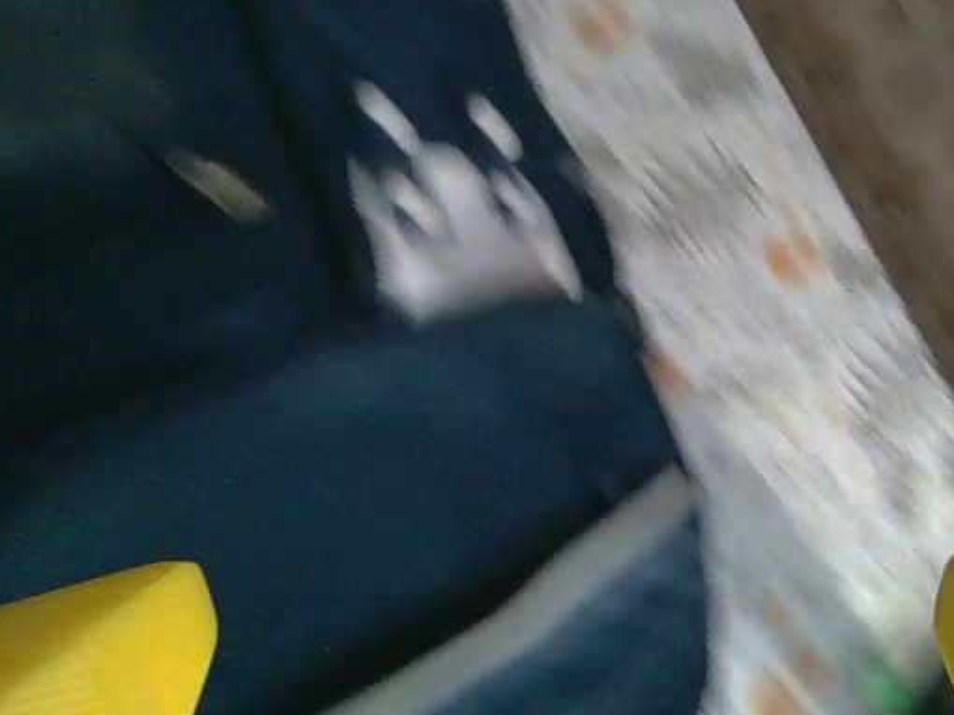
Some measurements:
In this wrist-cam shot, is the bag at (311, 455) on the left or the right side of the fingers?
left

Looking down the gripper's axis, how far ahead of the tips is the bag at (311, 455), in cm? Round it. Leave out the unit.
11

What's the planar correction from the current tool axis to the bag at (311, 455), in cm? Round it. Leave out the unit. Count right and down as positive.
[-8, 6]

